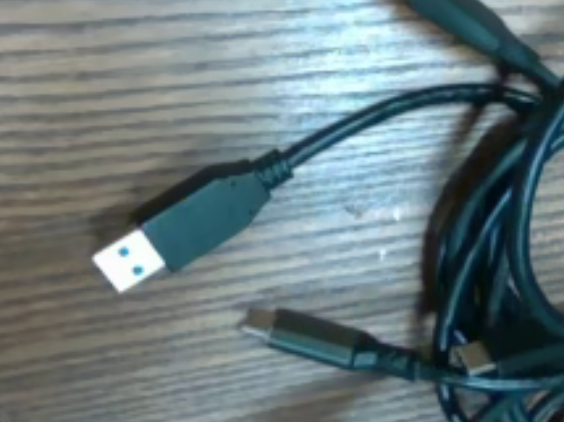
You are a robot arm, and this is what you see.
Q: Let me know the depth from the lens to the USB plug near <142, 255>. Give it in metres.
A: Depth: 0.203 m.
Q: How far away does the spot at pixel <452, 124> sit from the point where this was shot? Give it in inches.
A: I'd say 8.4 in.
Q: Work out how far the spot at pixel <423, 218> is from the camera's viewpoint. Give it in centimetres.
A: 21.6 cm or so.
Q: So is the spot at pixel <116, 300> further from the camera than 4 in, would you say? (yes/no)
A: Yes
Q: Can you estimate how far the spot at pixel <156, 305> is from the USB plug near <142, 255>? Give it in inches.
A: Around 0.6 in.
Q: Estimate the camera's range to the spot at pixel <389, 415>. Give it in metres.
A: 0.219 m, roughly.
